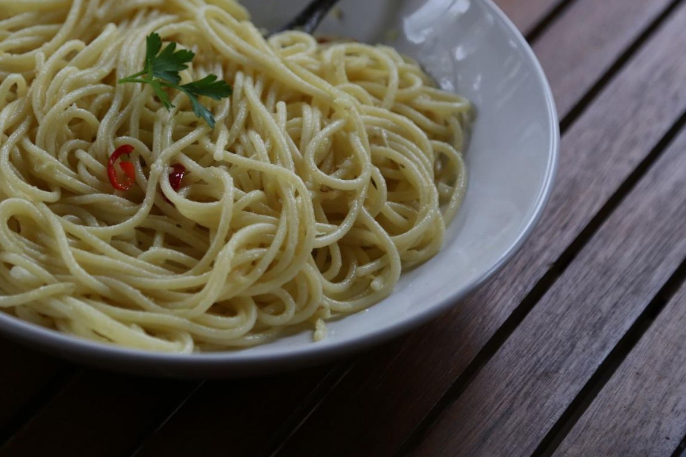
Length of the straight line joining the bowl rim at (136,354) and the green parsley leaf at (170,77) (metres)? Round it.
0.12 metres
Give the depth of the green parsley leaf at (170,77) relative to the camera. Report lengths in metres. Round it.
0.49 metres
